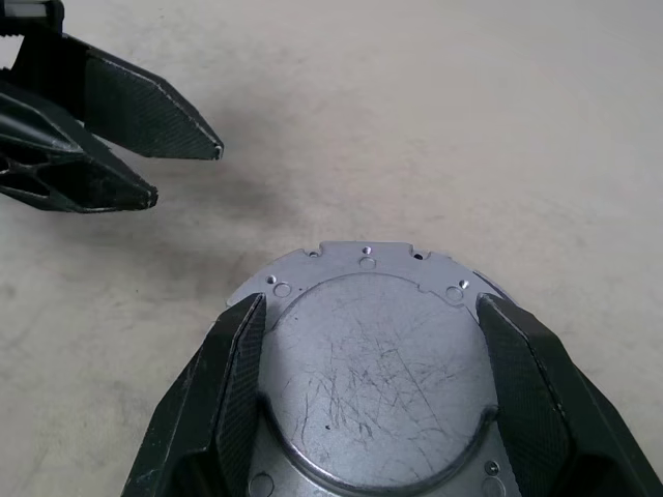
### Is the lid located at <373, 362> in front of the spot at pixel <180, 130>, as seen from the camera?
yep

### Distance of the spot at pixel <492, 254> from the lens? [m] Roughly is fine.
The camera is 0.15 m from the spot at pixel <492, 254>.

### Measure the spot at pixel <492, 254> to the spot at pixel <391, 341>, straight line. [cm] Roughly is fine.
Around 7 cm.

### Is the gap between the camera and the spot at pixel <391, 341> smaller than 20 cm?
yep

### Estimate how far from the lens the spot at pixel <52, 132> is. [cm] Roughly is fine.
Around 10 cm.

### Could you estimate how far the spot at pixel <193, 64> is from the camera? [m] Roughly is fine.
About 0.24 m from the camera.

